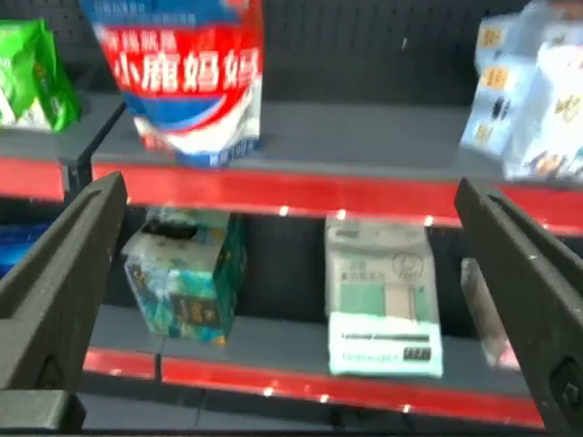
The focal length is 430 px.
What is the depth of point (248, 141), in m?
0.441
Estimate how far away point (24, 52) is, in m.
0.423
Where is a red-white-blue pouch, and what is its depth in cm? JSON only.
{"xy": [174, 15], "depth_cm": 35.3}
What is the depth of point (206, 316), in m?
0.666
